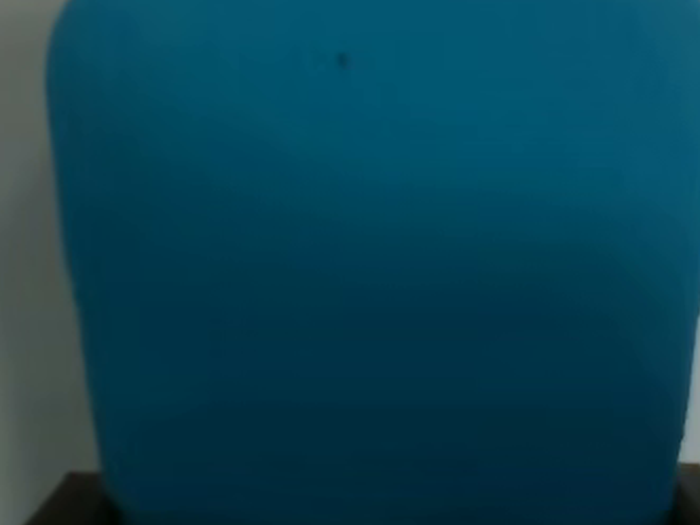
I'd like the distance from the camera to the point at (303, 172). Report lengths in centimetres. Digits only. 9.8
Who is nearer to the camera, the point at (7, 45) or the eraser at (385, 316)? eraser at (385, 316)
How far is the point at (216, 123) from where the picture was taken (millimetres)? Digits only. 97
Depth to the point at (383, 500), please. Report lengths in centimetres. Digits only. 10.8
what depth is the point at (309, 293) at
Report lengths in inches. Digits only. 4.0
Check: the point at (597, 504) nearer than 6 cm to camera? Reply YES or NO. NO
